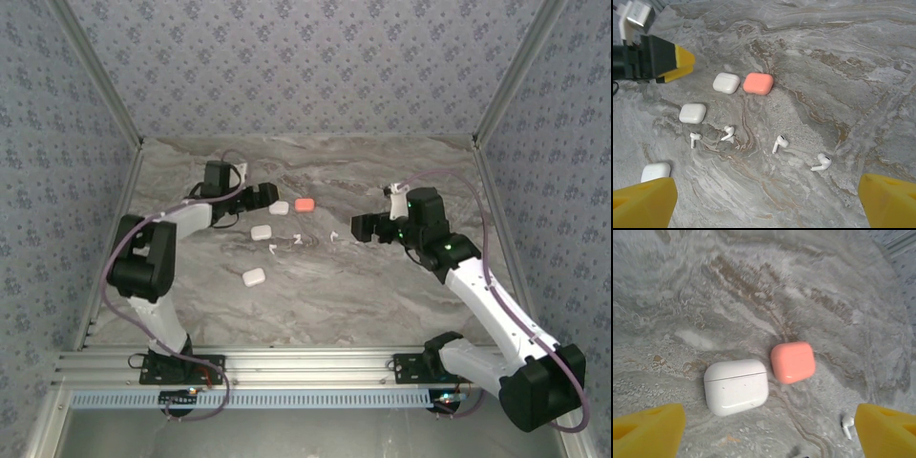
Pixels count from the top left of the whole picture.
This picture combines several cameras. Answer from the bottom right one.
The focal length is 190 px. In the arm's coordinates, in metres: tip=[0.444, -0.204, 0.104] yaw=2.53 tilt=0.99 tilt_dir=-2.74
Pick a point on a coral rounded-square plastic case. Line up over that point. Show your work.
Coral rounded-square plastic case: pixel (792, 362)
Where the gripper would land: (710, 410)
Error right in the image ≈ 0.083 m
Error up in the image ≈ 0.049 m
Image right, in the arm's axes = (cos(yaw), sin(yaw)) = (cos(2.53), sin(2.53)) = (-0.819, 0.574)
Image up, in the arm's axes = (-sin(yaw), cos(yaw)) = (-0.574, -0.819)
Move = error right × image right + error up × image up = 0.083 × (-0.819, 0.574) + 0.049 × (-0.574, -0.819) = (-0.096, 0.008) m
Target = tip + move = (0.444, -0.204) + (-0.096, 0.008) = (0.348, -0.196) m
Length of the move = √((-0.096)² + 0.008²) = 0.096 m
Already lined up (within 0.02 m)? 0.096 ≥ 0.02, so no
